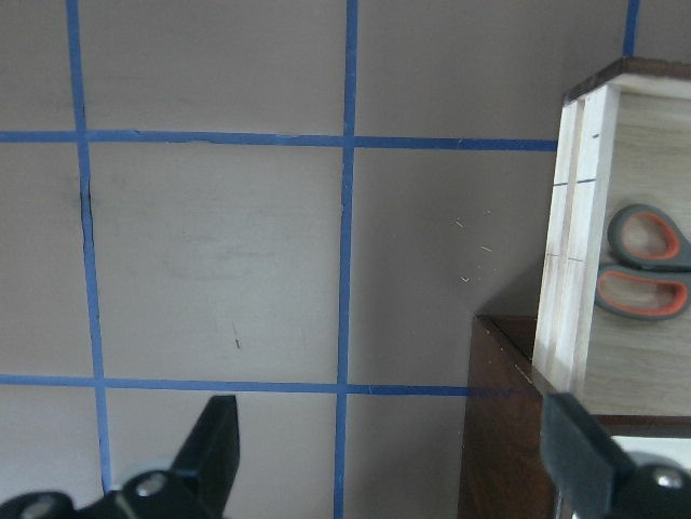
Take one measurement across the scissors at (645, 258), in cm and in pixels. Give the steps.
True span ≈ 8.4 cm
Edge pixels: (640, 319), (651, 205)
Span in the image = sqrt((651 - 640)^2 + (319 - 205)^2) = 115 px
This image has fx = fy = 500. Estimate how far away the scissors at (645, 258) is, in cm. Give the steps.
Distance = focal length * true span / span in the image = 500 * 8.4 / 115 = 36.5 cm
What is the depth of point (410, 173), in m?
0.459
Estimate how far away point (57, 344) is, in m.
0.482
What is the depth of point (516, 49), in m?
0.445
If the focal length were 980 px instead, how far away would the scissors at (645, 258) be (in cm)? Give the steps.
Distance = focal length * true span / span in the image = 980 * 8.4 / 115 = 71.6 cm
